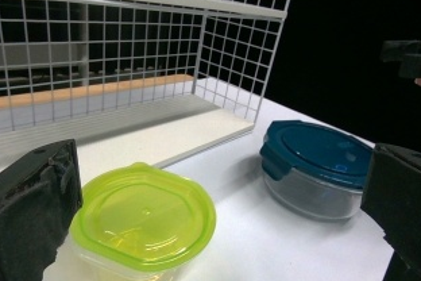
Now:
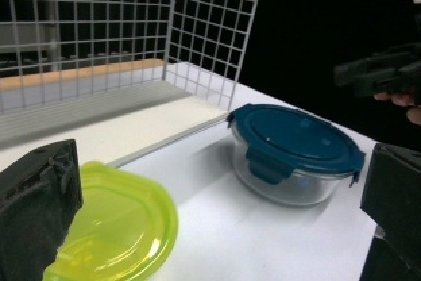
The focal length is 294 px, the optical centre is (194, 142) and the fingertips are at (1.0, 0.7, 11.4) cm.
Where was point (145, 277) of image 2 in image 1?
[186, 259]
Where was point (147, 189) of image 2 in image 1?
[188, 188]
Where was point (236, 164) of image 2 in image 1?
[265, 173]
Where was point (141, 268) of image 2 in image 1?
[183, 251]
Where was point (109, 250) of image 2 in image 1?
[157, 236]
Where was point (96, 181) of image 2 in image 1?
[144, 179]
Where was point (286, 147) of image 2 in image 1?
[316, 162]
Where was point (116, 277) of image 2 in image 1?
[162, 257]
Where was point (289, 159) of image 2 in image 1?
[318, 173]
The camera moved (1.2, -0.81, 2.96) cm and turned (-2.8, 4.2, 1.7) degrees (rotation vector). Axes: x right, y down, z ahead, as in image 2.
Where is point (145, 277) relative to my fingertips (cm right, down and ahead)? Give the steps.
Match in image 1: (186, 259)
Lens distortion: small
Corrected for the turn = (186, 259) rotated by (2.8, -4.2, -1.7) degrees = (168, 244)
Parallax in y = 244 − 277 = -33 px
Pixels from centre = 244 − 142 = 102 px
Depth = (focal length × move down − pixels from centre × move ahead) / parallax = (294 × (-0.81) − 102 × 2.96) / (-33) = (-238.14 − 301.92) / (-33) = -540.06 / (-33) = 16.4 cm
Right of the camera = (x − centre x) × depth / focal length = (145 − 194) × 16.4 / 294 = -2.7 cm
Down from the camera = (y − centre y) × depth / focal length = (277 − 142) × 16.4 / 294 = 7.5 cm
Offset = (right, down, depth) − fingertips = (-2.7, 7.5, 16.4) − (1.0, 0.7, 11.4) = (-3.7, 6.8, 5.0) cm
Between the fingers? no
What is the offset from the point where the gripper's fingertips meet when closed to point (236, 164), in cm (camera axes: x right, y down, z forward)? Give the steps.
Match in image 1: (265, 173)
Lens distortion: small
Corrected for the turn = (265, 173) rotated by (2.8, -4.2, -1.7) degrees = (243, 156)
Parallax in y = 156 − 164 = -8 px, too small to triangulate
Depth ≈ 35.1 cm
Right of the camera = (x − centre x) × depth / focal length = (236 − 194) × 35.1 / 294 = 5.0 cm
Down from the camera = (y − centre y) × depth / focal length = (164 − 142) × 35.1 / 294 = 2.6 cm
Offset = (right, down, depth) − fingertips = (5.0, 2.6, 35.1) − (1.0, 0.7, 11.4) = (4.0, 1.9, 23.7) cm
Between the fingers? no
